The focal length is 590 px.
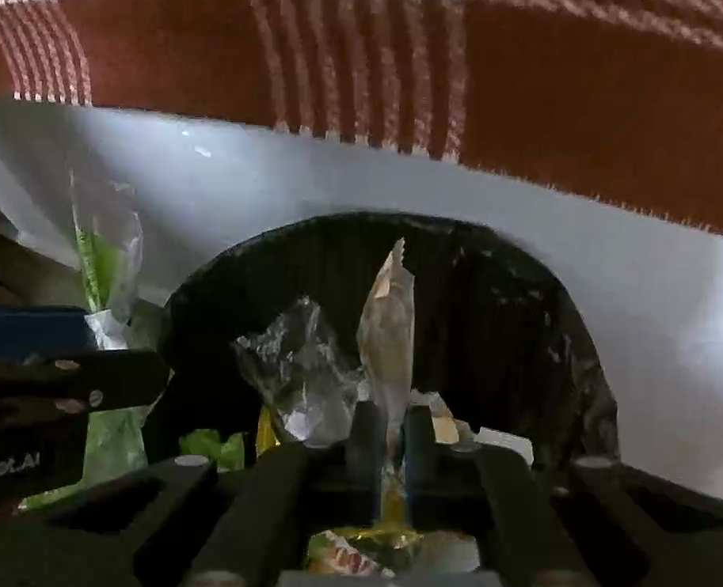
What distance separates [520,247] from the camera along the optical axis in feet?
1.091

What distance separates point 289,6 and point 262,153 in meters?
0.187

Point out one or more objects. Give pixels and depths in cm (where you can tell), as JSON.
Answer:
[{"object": "green wrapper", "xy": [105, 262]}, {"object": "bin", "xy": [500, 309], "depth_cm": 34.9}]

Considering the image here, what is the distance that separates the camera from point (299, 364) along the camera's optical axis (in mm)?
421

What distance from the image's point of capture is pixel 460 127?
0.693ft

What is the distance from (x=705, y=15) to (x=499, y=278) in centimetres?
22.1

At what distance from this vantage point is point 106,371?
0.532 ft

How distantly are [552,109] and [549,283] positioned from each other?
143mm

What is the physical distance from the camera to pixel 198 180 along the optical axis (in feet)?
1.476

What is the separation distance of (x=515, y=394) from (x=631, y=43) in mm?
267

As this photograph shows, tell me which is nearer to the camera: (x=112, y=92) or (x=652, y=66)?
(x=652, y=66)

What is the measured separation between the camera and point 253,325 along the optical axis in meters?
0.427

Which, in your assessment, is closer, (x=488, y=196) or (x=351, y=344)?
(x=488, y=196)

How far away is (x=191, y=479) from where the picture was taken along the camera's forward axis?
0.270 ft

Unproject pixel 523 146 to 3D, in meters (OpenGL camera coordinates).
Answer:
(0.058, 0.053, -0.202)

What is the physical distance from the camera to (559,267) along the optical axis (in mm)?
328

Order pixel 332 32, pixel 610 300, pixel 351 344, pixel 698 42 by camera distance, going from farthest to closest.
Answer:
1. pixel 351 344
2. pixel 610 300
3. pixel 332 32
4. pixel 698 42

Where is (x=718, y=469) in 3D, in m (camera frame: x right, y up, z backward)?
(0.310, -0.158, -0.432)
